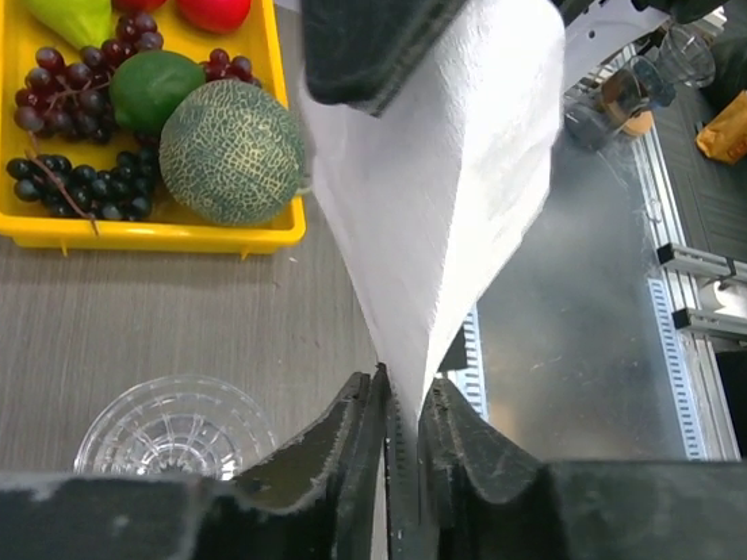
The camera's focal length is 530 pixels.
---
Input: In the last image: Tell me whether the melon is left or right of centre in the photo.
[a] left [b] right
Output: [a]
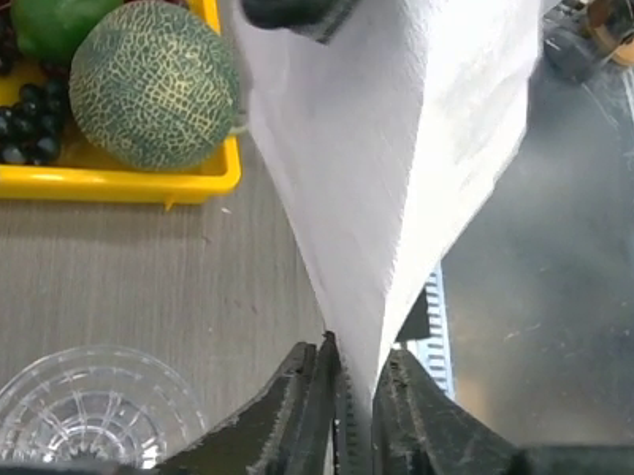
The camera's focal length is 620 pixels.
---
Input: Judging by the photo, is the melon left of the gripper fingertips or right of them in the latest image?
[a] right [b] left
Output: [b]
